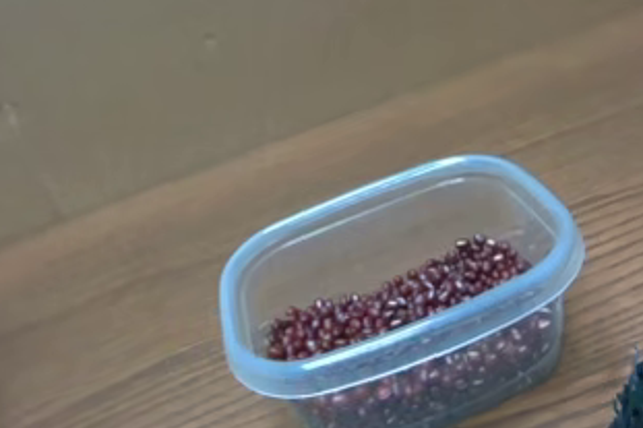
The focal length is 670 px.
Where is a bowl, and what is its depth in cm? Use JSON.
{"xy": [375, 391], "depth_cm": 27.9}
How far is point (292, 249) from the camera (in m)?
0.354
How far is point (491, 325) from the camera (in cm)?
25.6
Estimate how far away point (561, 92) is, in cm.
54.8
